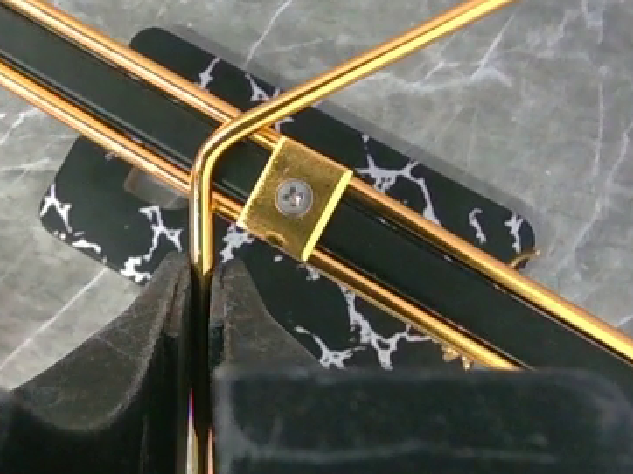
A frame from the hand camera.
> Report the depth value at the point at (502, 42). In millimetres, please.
About 424 millimetres.
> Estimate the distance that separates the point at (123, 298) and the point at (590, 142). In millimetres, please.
About 295 millimetres.
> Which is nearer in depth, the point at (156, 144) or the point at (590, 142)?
The point at (156, 144).
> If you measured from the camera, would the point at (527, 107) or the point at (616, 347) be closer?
The point at (616, 347).
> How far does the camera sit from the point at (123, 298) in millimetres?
About 412 millimetres.
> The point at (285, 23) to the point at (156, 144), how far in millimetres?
About 295 millimetres.
